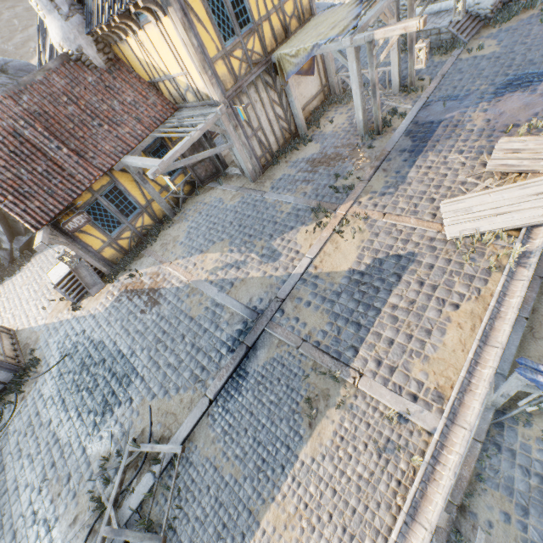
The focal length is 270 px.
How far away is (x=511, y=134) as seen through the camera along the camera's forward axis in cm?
733

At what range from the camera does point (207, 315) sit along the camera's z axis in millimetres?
7730

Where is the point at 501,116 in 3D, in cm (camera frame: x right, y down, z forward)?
(665, -447, 784)

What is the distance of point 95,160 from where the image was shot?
930 centimetres

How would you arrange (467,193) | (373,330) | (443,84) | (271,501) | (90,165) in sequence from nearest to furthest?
(271,501), (373,330), (467,193), (90,165), (443,84)

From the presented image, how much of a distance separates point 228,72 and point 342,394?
31.8ft

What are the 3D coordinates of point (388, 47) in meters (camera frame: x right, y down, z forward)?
(3.18, -6.10, 7.41)

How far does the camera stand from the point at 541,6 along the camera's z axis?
987cm

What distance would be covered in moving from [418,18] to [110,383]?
1242 cm

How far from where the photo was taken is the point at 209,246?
31.4ft

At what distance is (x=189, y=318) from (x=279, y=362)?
10.5 ft

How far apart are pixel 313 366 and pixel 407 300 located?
244 centimetres

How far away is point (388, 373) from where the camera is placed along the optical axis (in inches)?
202

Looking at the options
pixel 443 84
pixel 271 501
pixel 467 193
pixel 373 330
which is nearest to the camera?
pixel 271 501

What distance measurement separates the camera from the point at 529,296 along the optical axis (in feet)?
24.7

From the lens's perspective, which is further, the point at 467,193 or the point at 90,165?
the point at 90,165

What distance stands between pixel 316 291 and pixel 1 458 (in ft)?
32.5

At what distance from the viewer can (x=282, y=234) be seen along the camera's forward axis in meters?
8.49

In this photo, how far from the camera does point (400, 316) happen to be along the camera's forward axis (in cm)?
565

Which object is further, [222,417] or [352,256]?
[352,256]

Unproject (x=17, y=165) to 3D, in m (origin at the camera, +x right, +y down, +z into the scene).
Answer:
(-8.04, -3.37, 8.59)

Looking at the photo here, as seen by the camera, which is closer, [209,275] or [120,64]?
[209,275]

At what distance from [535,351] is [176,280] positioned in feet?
34.3
